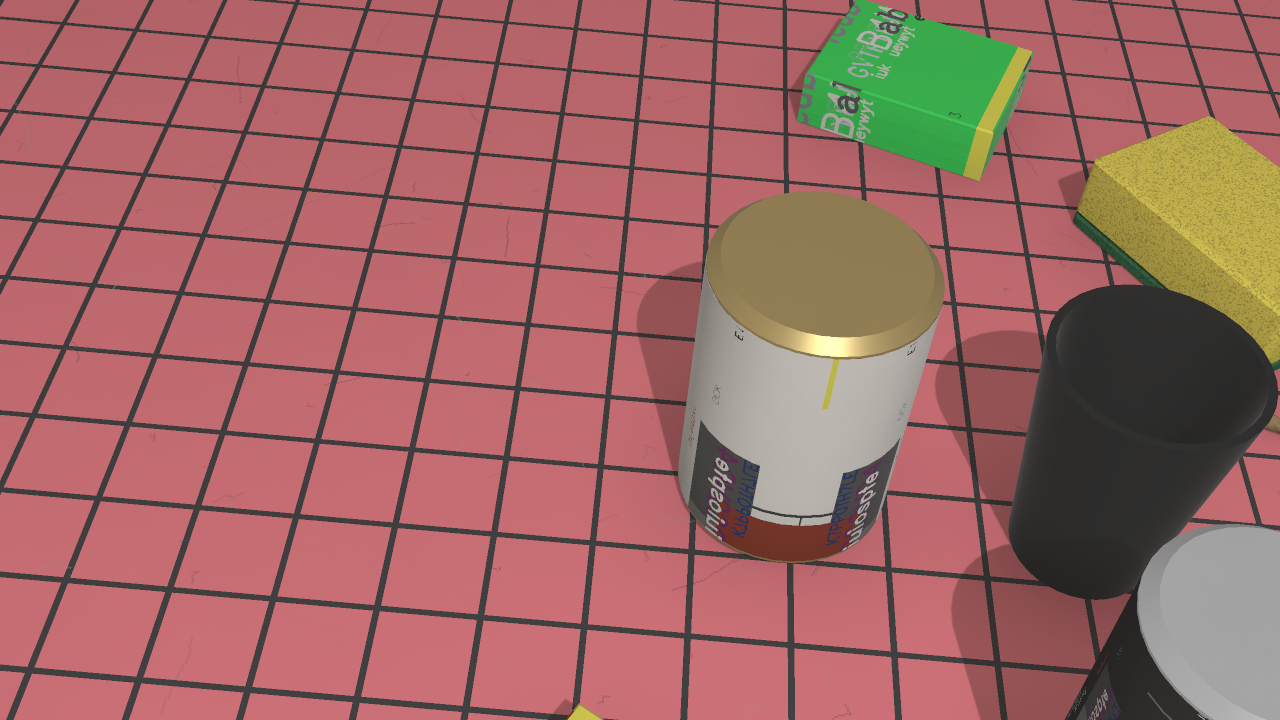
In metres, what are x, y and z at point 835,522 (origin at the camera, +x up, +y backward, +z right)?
(-0.054, -0.493, 0.065)

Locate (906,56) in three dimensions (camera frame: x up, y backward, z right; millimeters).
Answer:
(139, -677, 122)

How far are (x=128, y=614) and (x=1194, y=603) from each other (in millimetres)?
324

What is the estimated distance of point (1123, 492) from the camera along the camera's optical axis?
0.457m

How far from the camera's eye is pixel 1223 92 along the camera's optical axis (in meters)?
0.723

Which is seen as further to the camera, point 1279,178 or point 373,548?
point 1279,178

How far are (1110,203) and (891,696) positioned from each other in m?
0.254

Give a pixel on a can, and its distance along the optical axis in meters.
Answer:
[804,372], 0.438 meters

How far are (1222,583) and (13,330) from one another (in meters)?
0.434

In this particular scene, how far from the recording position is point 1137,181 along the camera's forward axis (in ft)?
2.006

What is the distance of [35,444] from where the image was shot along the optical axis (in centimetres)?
52.5

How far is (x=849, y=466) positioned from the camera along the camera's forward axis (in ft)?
1.549

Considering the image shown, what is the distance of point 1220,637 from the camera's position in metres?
0.354

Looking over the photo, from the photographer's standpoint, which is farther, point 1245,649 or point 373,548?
point 373,548

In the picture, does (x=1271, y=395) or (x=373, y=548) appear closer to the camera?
(x=1271, y=395)

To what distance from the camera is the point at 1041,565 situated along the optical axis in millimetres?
506

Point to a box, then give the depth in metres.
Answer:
(915, 88), 0.661 metres

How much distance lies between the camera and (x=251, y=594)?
48.8 cm

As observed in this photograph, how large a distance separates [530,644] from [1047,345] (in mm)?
190
